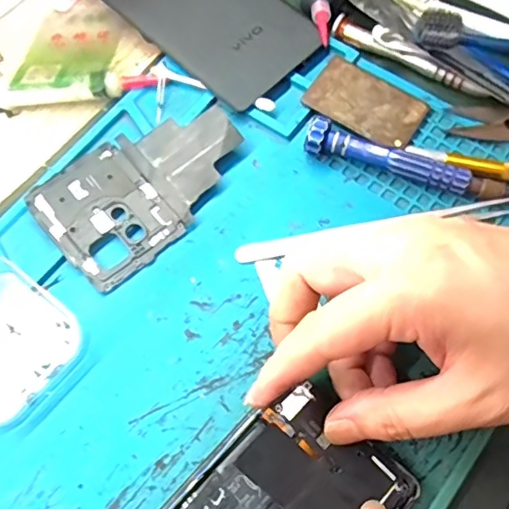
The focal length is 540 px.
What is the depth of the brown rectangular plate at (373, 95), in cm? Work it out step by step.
Edges: (316, 78), (416, 132)
True size ≈ 6.1 cm
Size in pixels = √((416 - 316)² + (132 - 78)²) = 114 px
Depth = focal length · true size / size in pixels = 540 · 6.1 / 114 = 28.9 cm
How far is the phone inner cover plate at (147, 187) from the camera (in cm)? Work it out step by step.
Edges: (59, 249), (233, 125)
True size ≈ 10.8 cm
Size in pixels = √((233 - 59)² + (249 - 125)²) = 214 px
Depth = focal length · true size / size in pixels = 540 · 10.8 / 214 = 27.3 cm
